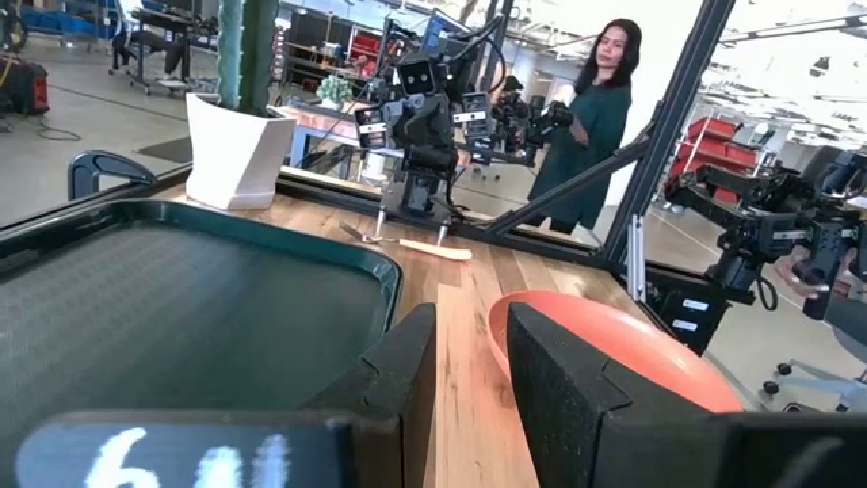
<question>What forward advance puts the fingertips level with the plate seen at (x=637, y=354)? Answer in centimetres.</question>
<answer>That'd be 31.6 centimetres.</answer>
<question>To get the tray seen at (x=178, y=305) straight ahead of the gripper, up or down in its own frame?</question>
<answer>Move the gripper down.</answer>
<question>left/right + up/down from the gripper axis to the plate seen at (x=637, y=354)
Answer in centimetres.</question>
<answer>Move 21.0 centimetres right and 21.9 centimetres down.</answer>
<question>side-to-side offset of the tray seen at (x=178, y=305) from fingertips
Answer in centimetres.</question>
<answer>Around 24.5 centimetres left.</answer>
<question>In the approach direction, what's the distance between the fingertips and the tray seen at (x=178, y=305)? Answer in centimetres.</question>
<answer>Roughly 25.5 centimetres.</answer>
